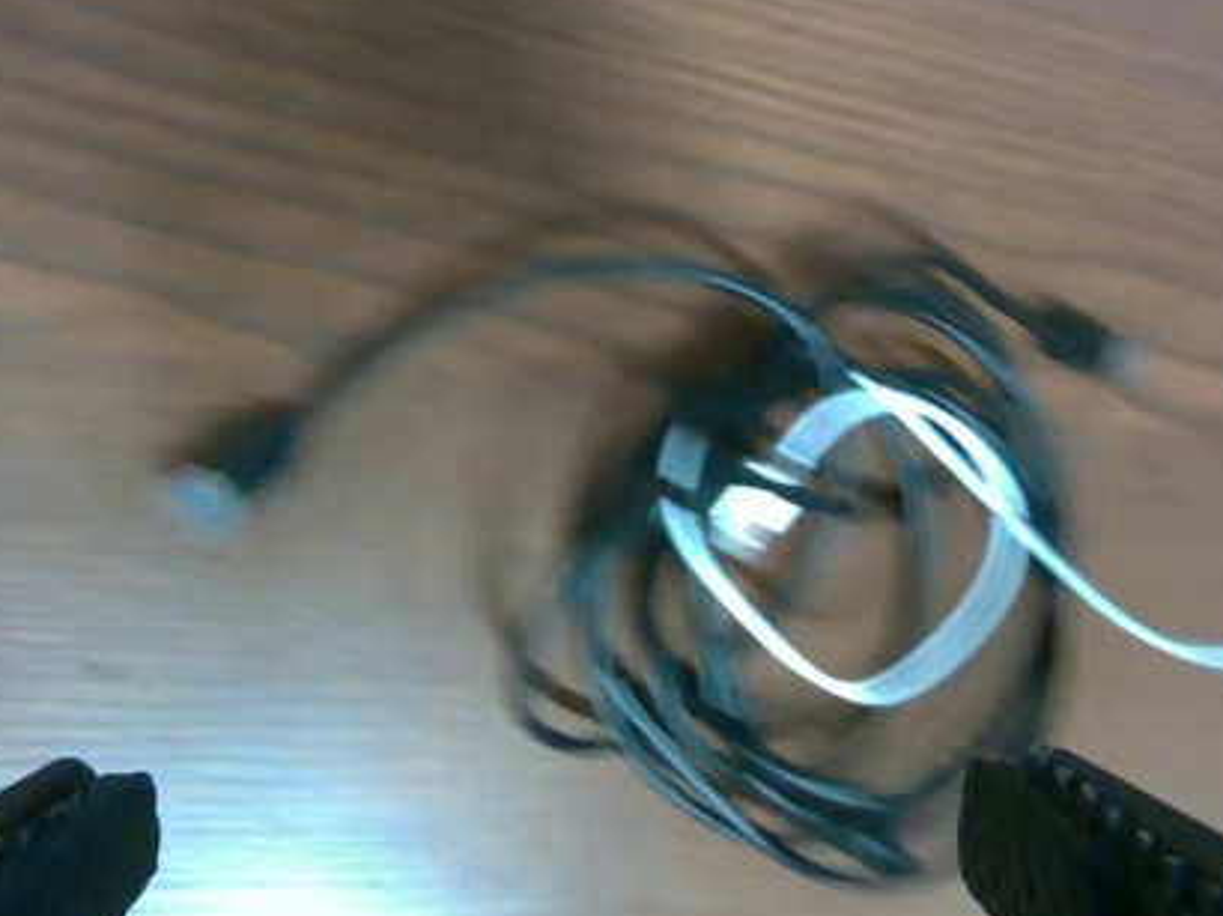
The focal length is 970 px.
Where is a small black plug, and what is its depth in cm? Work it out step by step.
Location: (237, 458)
Edges: (184, 517), (281, 403)
Span in the image = sqrt((281 - 184)^2 + (517 - 403)^2) = 150 px
Actual span: about 3.4 cm
Distance from the camera = focal length * actual span / span in the image = 970 * 3.4 / 150 = 22.0 cm
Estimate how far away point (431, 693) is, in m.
0.240
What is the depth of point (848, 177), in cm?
28.0
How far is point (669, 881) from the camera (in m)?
0.260
